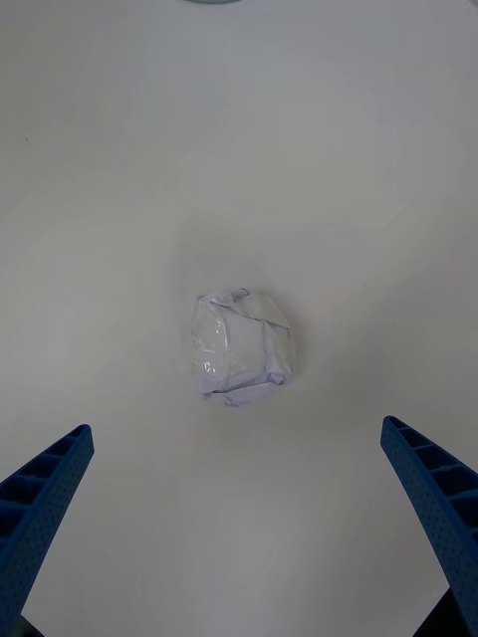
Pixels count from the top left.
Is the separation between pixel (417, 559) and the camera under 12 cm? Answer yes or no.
No
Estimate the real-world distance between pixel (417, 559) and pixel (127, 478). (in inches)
It comes to 8.9 in.
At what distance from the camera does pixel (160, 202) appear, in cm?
Approximately 29.2 cm.
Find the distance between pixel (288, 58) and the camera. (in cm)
I'd say 31.1 cm.
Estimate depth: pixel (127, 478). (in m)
The camera is 0.275 m from pixel (127, 478).
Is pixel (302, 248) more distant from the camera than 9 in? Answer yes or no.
Yes
